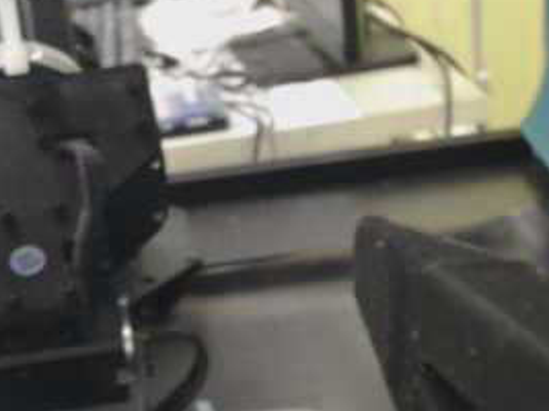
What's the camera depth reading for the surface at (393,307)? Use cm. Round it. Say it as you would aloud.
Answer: sixteen centimetres
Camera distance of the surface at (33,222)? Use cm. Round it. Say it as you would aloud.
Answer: forty-six centimetres
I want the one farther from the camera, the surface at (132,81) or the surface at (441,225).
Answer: the surface at (441,225)
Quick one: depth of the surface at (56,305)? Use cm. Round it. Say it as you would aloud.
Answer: forty-three centimetres
